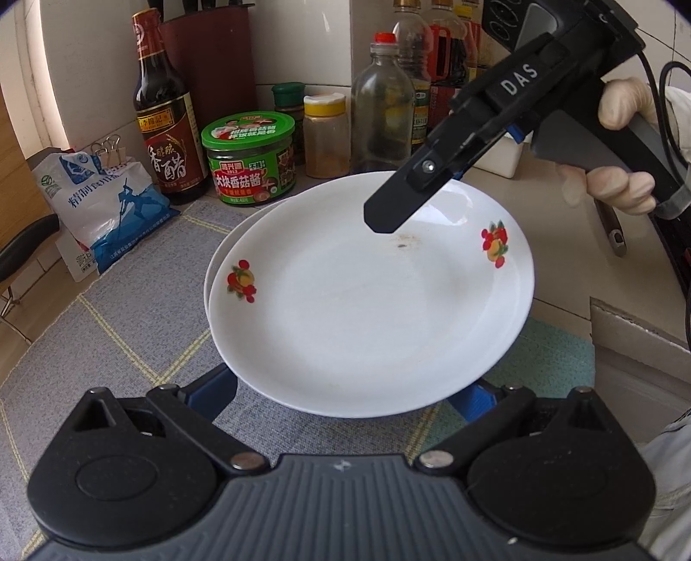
- camera-to-point at column 186, row 293 distance: 24.1 cm
- viewer distance to the point at column 321, row 41: 29.5 cm
- camera depth of the point at column 314, row 99: 30.6 cm
- the point at column 590, row 384 camera distance: 16.8 cm
- camera-to-point at column 259, row 240 distance: 18.7 cm
- point-to-point distance the point at column 321, row 41–the point at column 138, row 382: 38.8 cm
